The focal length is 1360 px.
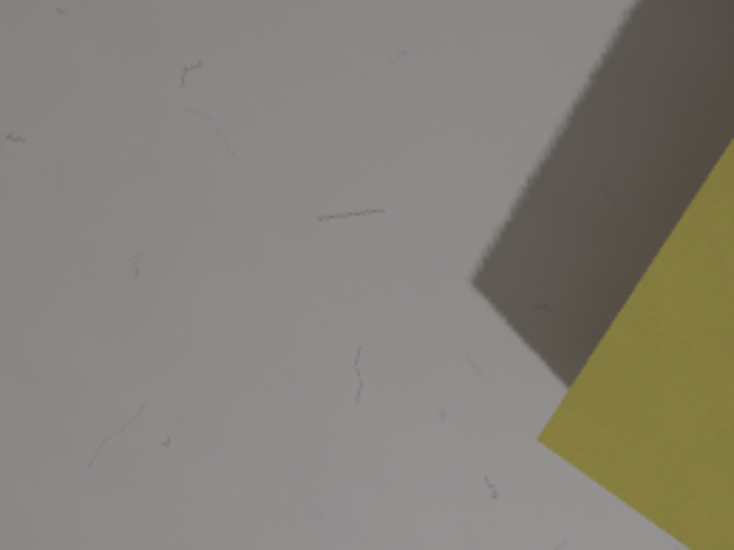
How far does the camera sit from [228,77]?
11.75 inches

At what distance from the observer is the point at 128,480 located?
32.9cm

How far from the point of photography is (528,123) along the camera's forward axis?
27.2 cm

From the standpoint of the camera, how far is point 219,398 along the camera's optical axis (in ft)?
1.031

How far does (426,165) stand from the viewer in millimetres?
283

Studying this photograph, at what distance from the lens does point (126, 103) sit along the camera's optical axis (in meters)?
0.310

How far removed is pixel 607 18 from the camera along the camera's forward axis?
262 millimetres

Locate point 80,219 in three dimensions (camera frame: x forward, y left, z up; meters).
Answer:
(0.321, 0.067, 0.013)

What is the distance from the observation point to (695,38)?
0.256 m

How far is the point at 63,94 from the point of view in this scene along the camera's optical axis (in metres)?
0.317
